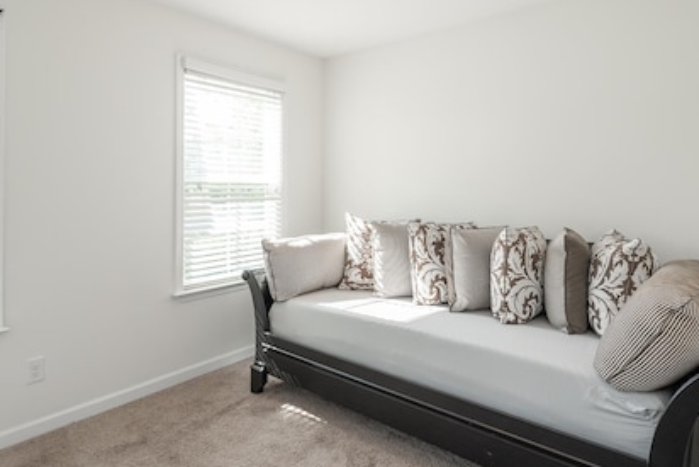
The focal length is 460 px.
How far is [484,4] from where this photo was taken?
284 cm

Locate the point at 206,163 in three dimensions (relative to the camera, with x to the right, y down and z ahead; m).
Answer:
(-1.01, -0.50, 3.17)

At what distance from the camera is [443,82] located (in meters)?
3.31

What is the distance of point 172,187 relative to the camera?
2953 mm

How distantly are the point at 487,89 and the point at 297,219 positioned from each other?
71.0 inches

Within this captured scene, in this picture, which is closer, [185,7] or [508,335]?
[508,335]

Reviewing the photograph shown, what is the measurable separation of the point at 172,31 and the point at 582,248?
274 cm

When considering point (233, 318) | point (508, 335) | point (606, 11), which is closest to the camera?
point (508, 335)

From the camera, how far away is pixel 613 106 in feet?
8.71

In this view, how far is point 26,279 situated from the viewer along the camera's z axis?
2.32 meters

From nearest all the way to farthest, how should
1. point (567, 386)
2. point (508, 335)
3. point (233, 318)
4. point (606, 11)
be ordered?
1. point (567, 386)
2. point (508, 335)
3. point (606, 11)
4. point (233, 318)

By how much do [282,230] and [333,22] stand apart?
164 centimetres

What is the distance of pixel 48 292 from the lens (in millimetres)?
2419

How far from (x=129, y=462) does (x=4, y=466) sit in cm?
56

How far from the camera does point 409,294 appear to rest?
9.60 ft

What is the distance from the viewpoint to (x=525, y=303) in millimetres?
2405

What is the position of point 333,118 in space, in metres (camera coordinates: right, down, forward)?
(-0.15, -1.03, 4.01)

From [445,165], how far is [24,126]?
260 cm

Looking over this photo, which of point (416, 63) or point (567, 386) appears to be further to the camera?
point (416, 63)

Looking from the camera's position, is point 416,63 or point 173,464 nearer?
point 173,464

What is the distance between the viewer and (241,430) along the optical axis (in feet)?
8.30

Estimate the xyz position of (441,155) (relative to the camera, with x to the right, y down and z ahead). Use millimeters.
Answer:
(673, -586, 3375)

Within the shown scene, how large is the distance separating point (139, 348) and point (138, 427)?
493 millimetres
